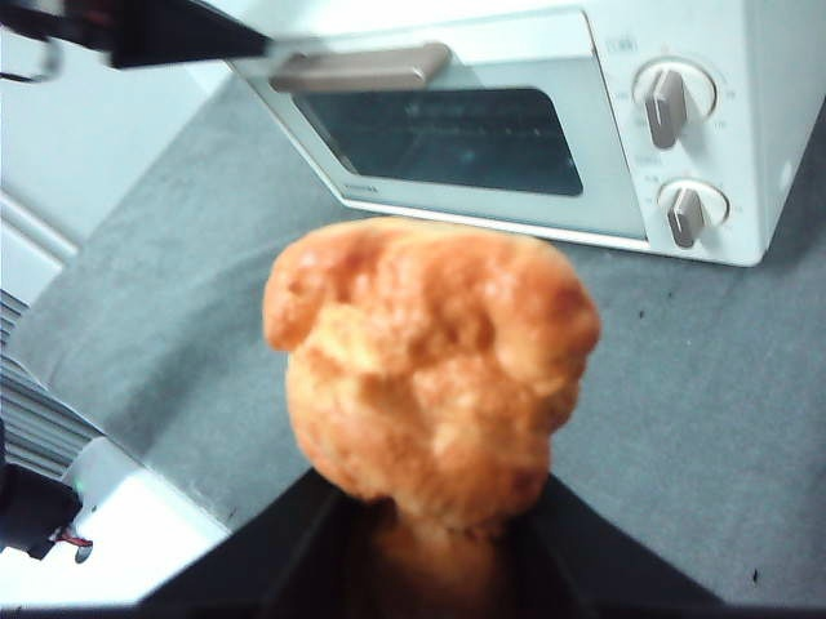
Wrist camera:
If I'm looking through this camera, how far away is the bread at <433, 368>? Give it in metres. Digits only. 0.080
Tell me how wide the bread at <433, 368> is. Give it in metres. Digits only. 0.047
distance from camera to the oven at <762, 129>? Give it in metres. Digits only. 0.265
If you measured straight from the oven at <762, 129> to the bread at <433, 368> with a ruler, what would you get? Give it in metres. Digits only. 0.256
